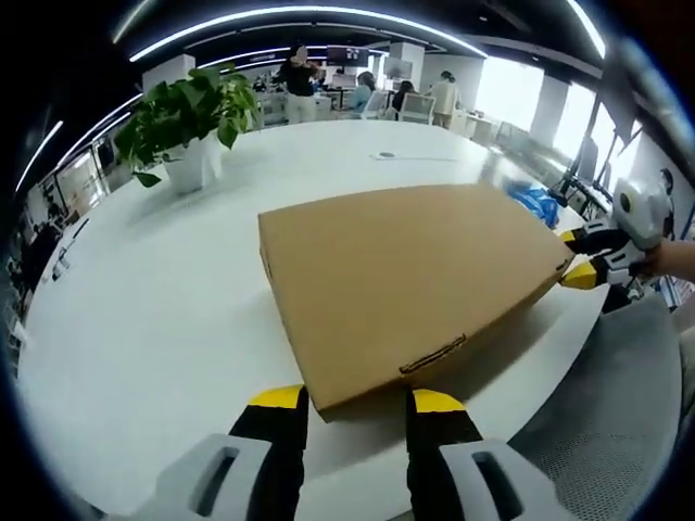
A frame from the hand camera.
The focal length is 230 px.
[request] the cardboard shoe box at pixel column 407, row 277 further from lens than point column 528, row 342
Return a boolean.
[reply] false
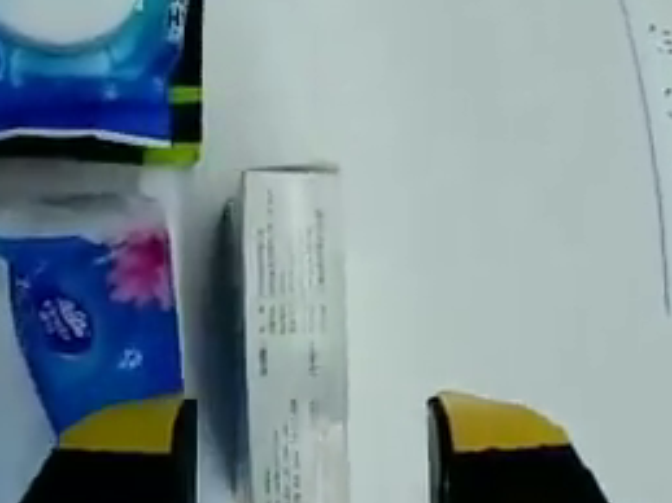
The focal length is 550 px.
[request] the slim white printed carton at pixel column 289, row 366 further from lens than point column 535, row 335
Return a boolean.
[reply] false
